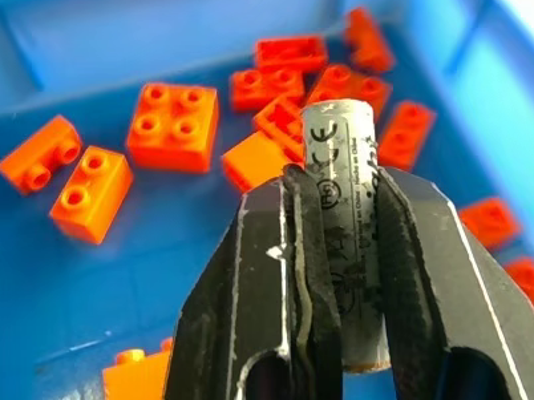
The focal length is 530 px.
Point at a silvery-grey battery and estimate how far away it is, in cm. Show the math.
Location: (342, 150)
Opposite edges: (337, 101), (356, 370)
Apparent span = √((356 - 337)² + (370 - 101)²) = 270 px
Real span ≈ 4.6 cm
Depth = focal length · real span / apparent span = 530 · 4.6 / 270 = 9.0 cm
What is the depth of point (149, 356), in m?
0.16
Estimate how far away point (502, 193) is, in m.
0.21
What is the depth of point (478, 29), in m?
0.21
